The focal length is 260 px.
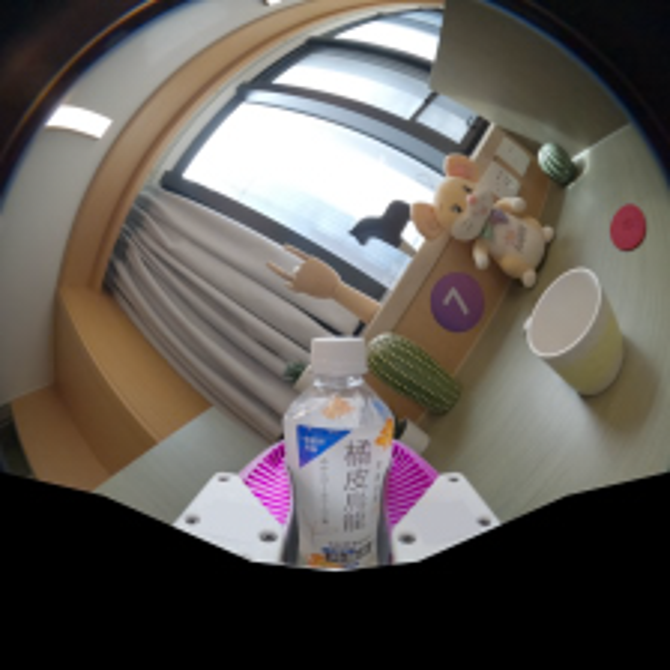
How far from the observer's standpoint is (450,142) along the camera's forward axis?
0.865 m

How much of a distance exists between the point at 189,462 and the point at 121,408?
1.788 ft

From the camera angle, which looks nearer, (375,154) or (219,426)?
(219,426)

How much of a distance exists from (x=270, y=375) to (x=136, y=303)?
30.61 inches

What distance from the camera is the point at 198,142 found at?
109.3 cm

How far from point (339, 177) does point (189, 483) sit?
4.150ft

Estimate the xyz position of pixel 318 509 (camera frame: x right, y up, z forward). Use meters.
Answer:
(-0.008, -0.083, 0.102)

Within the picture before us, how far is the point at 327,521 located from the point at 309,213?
1.190 meters

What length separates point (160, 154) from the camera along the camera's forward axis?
0.886 metres

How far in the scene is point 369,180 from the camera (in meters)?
1.067

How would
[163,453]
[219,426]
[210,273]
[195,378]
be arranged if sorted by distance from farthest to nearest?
[195,378]
[210,273]
[219,426]
[163,453]

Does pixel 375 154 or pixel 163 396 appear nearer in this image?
pixel 163 396

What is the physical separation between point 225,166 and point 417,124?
102.6 cm

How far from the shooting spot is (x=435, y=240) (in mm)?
459

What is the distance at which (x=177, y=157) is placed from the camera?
42.48 inches

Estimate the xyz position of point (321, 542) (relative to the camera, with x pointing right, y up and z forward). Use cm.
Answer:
(-0.8, -11.0, 10.4)

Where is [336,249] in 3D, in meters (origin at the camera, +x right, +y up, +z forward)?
(0.002, 0.366, 1.096)

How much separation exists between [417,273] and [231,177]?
1.203 meters

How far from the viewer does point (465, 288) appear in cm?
46.3

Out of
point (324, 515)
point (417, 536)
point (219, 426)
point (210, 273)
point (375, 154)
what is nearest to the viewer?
point (417, 536)

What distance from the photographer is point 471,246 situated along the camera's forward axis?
1.479ft

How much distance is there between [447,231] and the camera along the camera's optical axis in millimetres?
413

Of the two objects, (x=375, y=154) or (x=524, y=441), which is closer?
(x=524, y=441)
